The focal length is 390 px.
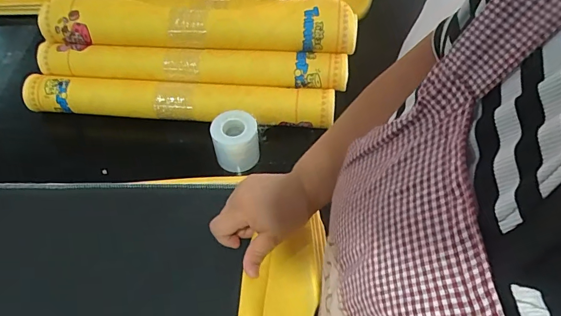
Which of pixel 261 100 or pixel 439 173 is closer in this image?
pixel 439 173

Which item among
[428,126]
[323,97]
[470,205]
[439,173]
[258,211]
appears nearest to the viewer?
[470,205]

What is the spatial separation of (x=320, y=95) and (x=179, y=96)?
229mm

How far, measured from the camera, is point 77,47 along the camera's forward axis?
66.1 centimetres

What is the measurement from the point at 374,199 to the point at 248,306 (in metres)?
0.247

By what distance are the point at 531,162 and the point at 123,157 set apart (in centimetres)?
67.4

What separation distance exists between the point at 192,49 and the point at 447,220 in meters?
0.549

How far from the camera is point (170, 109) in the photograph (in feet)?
2.074

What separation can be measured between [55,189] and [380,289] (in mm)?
505

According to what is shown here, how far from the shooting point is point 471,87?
0.692 ft

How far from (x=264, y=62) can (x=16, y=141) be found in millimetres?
470

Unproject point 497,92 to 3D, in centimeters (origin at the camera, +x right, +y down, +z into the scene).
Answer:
(10.7, -3.3, 20.0)

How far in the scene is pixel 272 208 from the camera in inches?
17.24

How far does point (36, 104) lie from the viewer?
649 mm

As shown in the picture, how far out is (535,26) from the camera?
19.3 centimetres

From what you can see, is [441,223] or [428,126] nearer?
[441,223]

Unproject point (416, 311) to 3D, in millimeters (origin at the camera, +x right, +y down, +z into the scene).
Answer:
(62, 70, 183)

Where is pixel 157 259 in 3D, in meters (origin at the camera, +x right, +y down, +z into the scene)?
(-0.150, 0.124, 0.472)

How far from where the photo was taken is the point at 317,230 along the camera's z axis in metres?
0.499

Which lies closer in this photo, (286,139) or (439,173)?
(439,173)

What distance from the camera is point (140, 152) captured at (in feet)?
2.319

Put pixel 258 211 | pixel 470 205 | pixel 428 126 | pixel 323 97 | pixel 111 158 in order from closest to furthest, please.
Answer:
pixel 470 205 < pixel 428 126 < pixel 258 211 < pixel 323 97 < pixel 111 158

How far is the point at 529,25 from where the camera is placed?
19.5 cm
